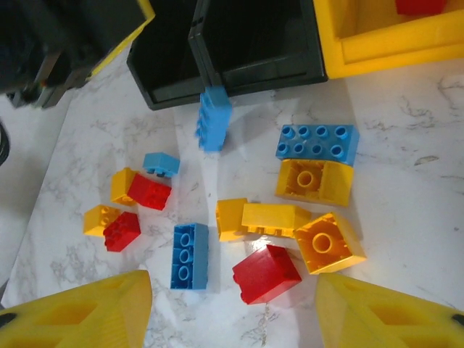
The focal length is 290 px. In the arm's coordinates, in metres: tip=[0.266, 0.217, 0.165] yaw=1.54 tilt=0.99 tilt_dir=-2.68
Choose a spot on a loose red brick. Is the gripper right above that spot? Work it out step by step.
Loose red brick: at (265, 274)
Spot straight below the gripper: (356, 291)
Error right in the image ≈ -0.056 m
Error up in the image ≈ 0.013 m
Image right, in the arm's axes = (cos(yaw), sin(yaw)) = (cos(1.54), sin(1.54)) = (0.031, 1.000)
Image up, in the arm's axes = (-sin(yaw), cos(yaw)) = (-1.000, 0.031)
Move = error right × image right + error up × image up = -0.056 × (0.031, 1.000) + 0.013 × (-1.000, 0.031) = (-0.015, -0.056) m
Target = tip + move = (0.266, 0.217) + (-0.015, -0.056) = (0.251, 0.161) m
Distance to move = √((-0.015)² + (-0.056)²) = 0.058 m
Lined up (within 0.02 m)? 0.058 ≥ 0.02, so no
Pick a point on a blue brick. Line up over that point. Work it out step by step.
Blue brick: at (214, 119)
Spot straight below the gripper: (356, 291)
Error right in the image ≈ -0.097 m
Error up in the image ≈ 0.158 m
Image right, in the arm's axes = (cos(yaw), sin(yaw)) = (cos(1.54), sin(1.54)) = (0.031, 1.000)
Image up, in the arm's axes = (-sin(yaw), cos(yaw)) = (-1.000, 0.031)
Move = error right × image right + error up × image up = -0.097 × (0.031, 1.000) + 0.158 × (-1.000, 0.031) = (-0.161, -0.092) m
Target = tip + move = (0.266, 0.217) + (-0.161, -0.092) = (0.105, 0.125) m
Distance to move = √((-0.161)² + (-0.092)²) = 0.185 m
Lined up before moving (within 0.02 m)? 0.185 ≥ 0.02, so no
